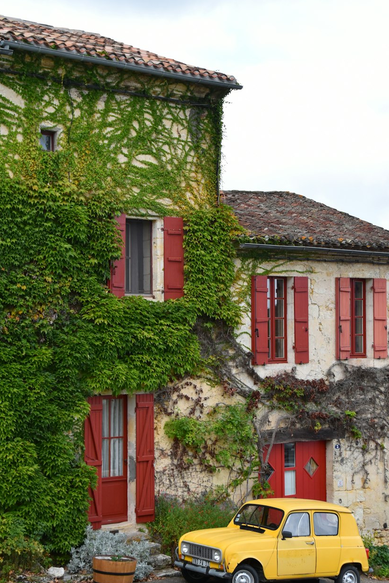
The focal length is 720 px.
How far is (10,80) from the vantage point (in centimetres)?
1201

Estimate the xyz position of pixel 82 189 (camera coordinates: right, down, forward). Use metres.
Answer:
(-1.94, -1.77, 12.44)

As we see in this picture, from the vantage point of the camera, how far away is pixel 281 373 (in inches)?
586

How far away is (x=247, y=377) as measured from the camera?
1448 centimetres

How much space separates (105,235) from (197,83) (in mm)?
3608

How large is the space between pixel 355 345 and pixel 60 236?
7.51m

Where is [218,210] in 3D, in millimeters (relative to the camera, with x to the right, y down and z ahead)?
(477, -1596, 14130)

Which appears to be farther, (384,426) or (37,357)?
(384,426)

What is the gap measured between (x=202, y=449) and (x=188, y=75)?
7048 mm

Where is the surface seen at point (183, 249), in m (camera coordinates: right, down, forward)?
(-0.21, -0.81, 13.69)

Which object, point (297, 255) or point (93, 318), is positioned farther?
point (297, 255)

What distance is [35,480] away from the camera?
37.3 ft

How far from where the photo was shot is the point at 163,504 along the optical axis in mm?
13017

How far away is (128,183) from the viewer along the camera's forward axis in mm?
13142

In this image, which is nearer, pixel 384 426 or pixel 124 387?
pixel 124 387

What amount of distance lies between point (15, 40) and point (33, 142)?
1.63 meters

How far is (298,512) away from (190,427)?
2.95 meters

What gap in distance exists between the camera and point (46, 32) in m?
13.1

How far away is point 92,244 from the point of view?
41.0ft

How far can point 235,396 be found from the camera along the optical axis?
14.3m

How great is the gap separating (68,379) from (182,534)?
333cm
